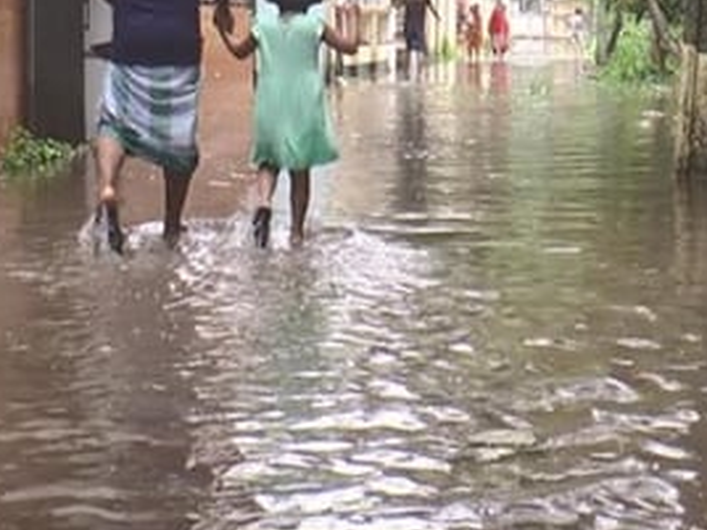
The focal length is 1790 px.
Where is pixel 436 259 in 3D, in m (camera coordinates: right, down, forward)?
(0.40, -0.03, 8.66)

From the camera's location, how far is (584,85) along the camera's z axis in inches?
1308

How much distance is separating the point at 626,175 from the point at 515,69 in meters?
30.2

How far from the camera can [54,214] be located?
10.7 m

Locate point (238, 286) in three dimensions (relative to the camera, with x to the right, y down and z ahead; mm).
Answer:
(-493, 89, 7732)

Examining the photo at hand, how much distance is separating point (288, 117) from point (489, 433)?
13.3 feet

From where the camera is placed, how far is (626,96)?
93.2 feet

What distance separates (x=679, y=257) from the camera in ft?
28.6

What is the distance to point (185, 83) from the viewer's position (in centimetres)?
868

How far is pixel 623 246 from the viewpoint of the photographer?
9.17 meters

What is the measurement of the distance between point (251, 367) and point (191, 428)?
0.82m

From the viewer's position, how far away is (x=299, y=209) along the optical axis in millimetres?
9240

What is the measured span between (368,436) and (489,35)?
5233 cm

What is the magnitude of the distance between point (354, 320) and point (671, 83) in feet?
90.8

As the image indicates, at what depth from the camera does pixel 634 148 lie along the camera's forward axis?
16.3m

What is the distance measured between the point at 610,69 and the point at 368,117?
17.7m

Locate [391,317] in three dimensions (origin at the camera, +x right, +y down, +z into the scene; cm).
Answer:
(15, 20, 700)

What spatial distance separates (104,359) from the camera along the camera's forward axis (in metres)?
6.19
